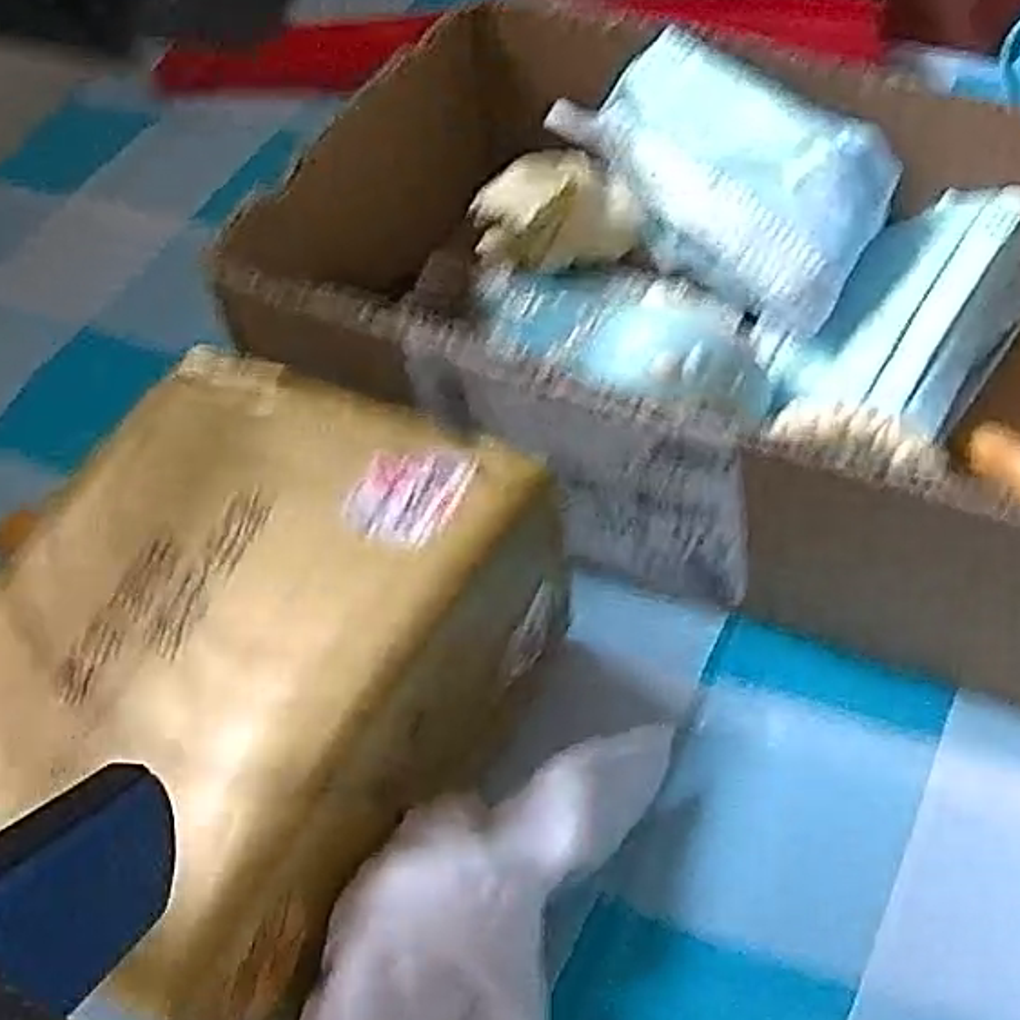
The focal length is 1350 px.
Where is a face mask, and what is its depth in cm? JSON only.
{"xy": [765, 191], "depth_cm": 32.7}
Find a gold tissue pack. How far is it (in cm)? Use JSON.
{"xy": [300, 601], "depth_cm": 24.2}
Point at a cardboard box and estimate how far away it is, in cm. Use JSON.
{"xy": [955, 585], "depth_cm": 26.8}
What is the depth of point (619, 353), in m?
0.302
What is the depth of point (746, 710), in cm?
29.5
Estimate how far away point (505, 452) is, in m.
0.268
